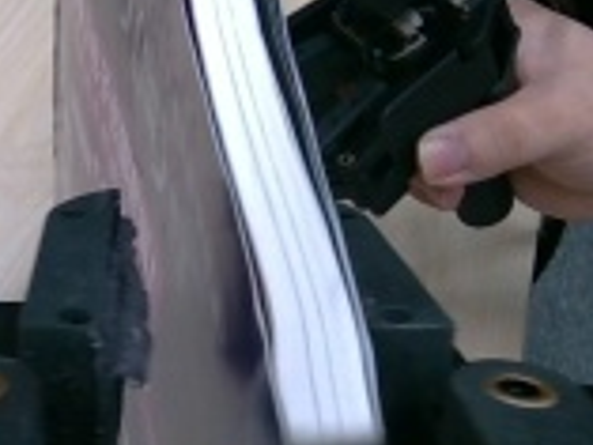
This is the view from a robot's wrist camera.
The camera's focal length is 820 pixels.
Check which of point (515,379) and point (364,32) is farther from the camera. Between point (515,379) and point (364,32), the object deeper in the scene is point (364,32).
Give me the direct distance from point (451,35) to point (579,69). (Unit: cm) Point (579,69) lies at a distance from point (451,35) of about 5.0 cm.
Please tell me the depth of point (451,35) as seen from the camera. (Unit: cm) In this image, the depth of point (451,35) is roughly 27.9 cm.
